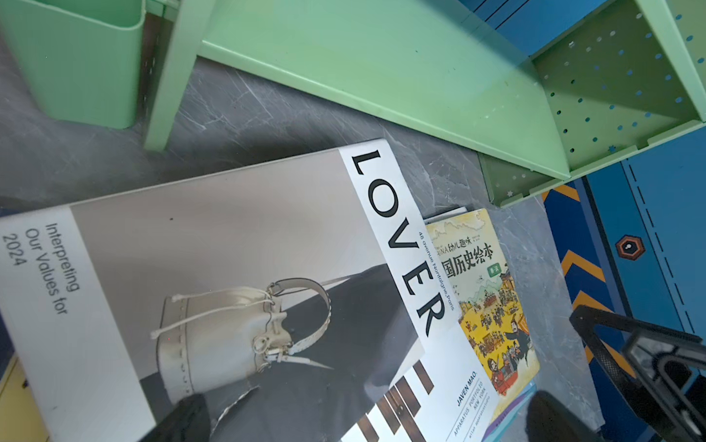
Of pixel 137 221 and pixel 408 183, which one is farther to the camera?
pixel 408 183

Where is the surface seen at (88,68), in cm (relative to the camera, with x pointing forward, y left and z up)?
(19.2, 14.6, 7.9)

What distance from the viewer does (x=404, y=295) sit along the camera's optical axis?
0.875 ft

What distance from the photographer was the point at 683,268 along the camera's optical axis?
534mm

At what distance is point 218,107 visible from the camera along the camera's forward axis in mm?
310

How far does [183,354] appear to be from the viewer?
171 millimetres

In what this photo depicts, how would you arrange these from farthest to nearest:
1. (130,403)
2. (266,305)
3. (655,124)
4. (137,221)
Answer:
1. (655,124)
2. (266,305)
3. (137,221)
4. (130,403)

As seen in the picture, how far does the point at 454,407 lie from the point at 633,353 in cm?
20.1

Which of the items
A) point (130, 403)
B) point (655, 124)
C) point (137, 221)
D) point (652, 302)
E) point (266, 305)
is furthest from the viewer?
point (652, 302)

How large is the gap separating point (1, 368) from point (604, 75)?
637 mm

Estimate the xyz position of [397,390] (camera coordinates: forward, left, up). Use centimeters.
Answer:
(28.8, -4.0, -14.0)

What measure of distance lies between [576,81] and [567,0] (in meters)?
0.296

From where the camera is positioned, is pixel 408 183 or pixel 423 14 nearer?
pixel 423 14

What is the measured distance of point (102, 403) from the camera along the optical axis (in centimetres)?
14.9

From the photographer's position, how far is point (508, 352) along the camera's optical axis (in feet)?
1.419

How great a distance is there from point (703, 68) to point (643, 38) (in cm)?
7.5

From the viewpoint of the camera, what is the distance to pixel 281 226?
223mm

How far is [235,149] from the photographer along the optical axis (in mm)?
306

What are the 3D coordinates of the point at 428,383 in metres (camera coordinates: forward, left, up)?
(0.308, -0.072, -0.145)

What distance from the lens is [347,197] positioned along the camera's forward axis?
263 mm

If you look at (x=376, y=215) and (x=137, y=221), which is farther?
(x=376, y=215)

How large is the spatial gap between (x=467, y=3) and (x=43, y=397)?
29.83 inches

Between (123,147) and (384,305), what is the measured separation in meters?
0.224
